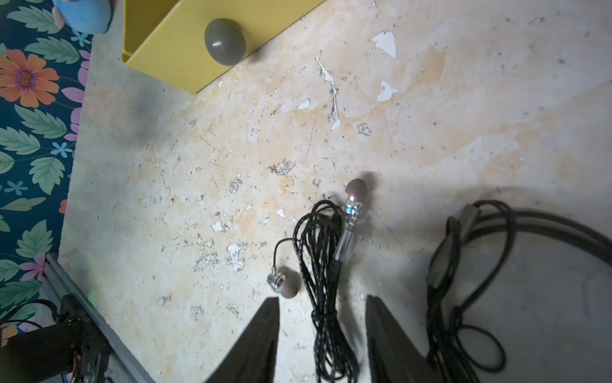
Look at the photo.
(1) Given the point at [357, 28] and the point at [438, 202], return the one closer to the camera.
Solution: The point at [438, 202].
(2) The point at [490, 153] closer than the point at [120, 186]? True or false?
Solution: true
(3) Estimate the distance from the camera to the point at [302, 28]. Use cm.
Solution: Depth: 16.2 centimeters.
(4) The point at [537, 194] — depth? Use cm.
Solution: The depth is 8.9 centimeters.
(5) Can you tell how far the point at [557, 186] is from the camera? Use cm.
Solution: 8.6 centimeters, roughly.
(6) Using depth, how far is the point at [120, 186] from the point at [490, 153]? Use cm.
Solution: About 43.1 centimeters apart.
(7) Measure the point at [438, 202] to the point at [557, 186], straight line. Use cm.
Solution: The distance is about 4.2 centimeters.
